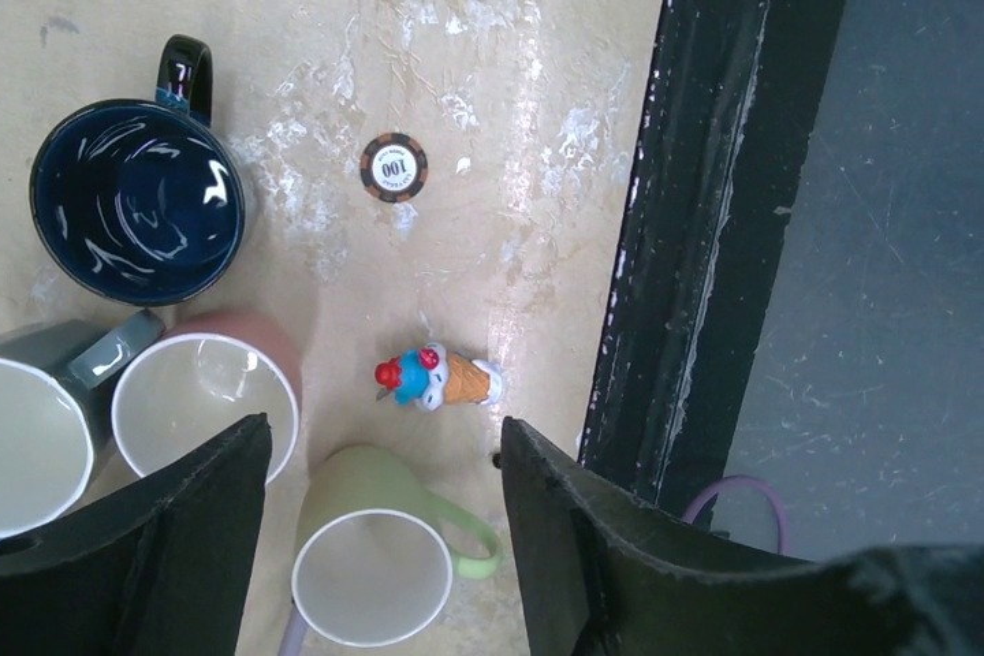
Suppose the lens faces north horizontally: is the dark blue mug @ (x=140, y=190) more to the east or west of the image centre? west
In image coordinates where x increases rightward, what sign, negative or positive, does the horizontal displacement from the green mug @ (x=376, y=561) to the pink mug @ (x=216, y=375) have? negative
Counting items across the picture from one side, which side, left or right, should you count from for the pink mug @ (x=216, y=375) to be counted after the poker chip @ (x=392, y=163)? right
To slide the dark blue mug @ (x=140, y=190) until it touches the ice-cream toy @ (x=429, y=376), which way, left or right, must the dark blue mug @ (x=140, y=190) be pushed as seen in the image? right
